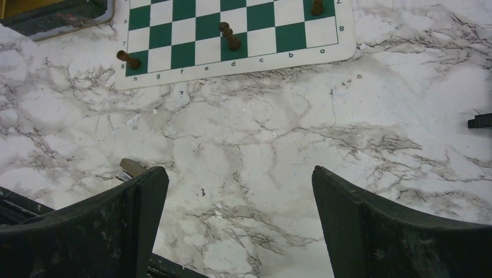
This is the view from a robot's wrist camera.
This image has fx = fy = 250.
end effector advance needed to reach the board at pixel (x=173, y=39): 0.26m
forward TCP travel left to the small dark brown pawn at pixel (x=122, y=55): 0.22m
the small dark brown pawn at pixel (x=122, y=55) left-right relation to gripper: Left
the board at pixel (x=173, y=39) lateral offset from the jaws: Left 0.10m
